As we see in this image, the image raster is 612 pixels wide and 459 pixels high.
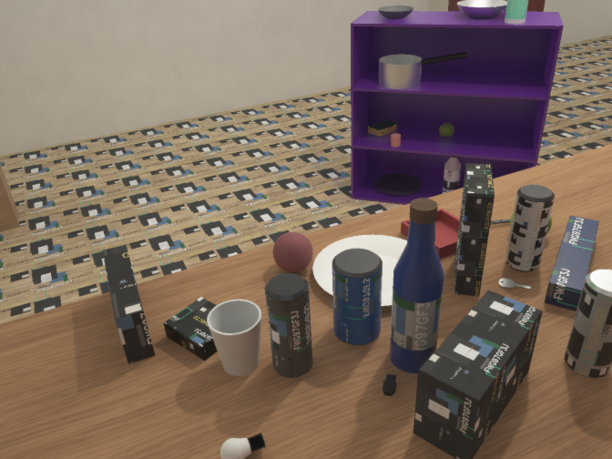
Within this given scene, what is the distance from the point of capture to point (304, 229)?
2198 mm

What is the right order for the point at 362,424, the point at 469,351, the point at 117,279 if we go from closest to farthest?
the point at 469,351 → the point at 362,424 → the point at 117,279

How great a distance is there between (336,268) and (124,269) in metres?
0.318

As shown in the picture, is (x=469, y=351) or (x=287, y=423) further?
(x=287, y=423)

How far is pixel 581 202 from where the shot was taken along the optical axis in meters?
1.046

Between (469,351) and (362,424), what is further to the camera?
(362,424)

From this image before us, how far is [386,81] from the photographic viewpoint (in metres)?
2.108

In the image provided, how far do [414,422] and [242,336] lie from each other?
223 millimetres

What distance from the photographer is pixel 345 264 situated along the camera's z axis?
2.271ft

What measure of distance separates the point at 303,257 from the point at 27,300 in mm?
1417

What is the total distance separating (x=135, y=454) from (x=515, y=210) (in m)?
0.632

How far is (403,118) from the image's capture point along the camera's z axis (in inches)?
95.02

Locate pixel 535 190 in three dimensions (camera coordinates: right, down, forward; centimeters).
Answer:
(34.8, -5.9, 81.4)

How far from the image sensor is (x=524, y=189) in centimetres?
81.9

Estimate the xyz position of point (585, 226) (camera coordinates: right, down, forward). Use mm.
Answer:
(469, -5, 900)

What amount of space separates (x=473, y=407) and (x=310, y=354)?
0.224 m

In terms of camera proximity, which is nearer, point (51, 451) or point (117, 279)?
point (51, 451)

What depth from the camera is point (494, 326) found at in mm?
609

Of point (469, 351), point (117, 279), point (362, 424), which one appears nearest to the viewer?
point (469, 351)

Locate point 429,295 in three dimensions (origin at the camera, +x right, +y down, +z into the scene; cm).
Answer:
(14.4, 7.7, 62.5)

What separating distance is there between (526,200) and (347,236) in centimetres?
31.6

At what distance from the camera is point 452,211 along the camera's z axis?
104.0 cm

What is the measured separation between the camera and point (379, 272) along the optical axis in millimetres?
686
